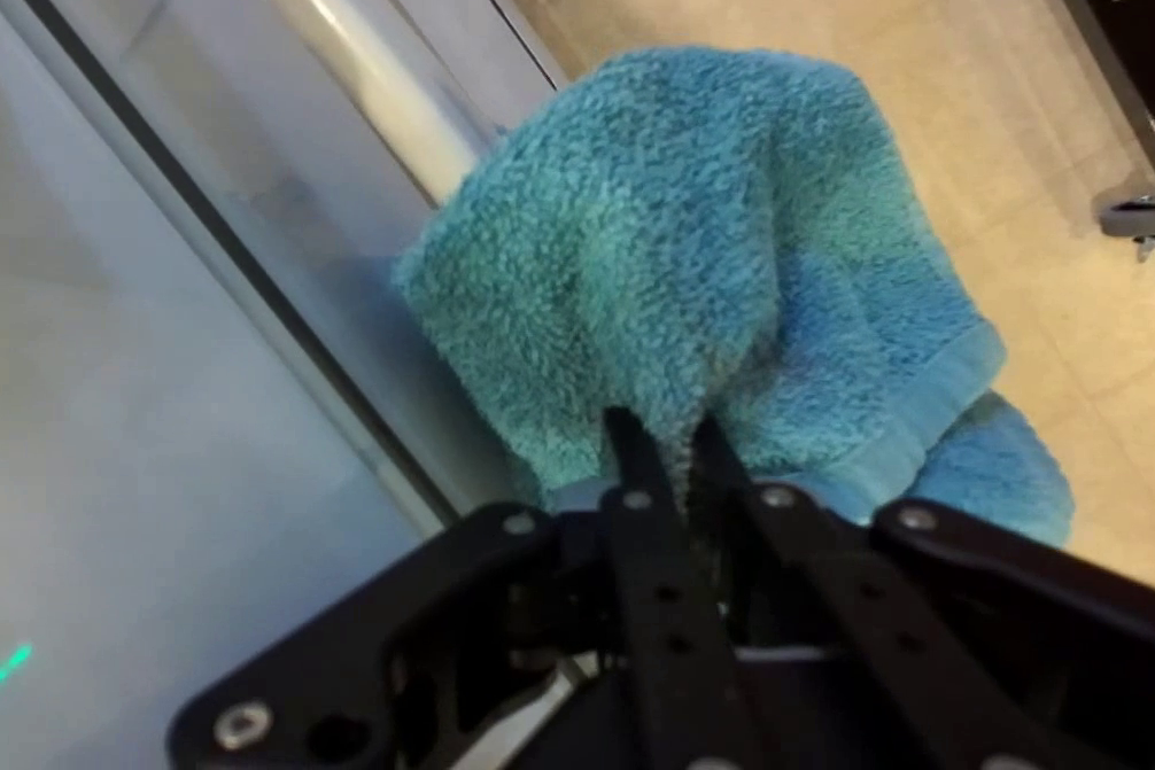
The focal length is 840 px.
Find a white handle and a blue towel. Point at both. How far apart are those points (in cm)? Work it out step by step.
White handle: at (350, 57), depth ~ 16.8 cm
Blue towel: at (689, 243), depth ~ 15.7 cm
Gap across the image ~ 7.6 cm
Depth gap = 16.8 - 15.7 = 1.1 cm
Straight-line distance = sqrt(gap across the image**2 + depth gap**2) = sqrt(7.6**2 + 1.1**2) = 7.7 cm
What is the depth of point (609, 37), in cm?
85.9
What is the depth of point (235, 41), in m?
0.223
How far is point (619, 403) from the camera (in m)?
0.161
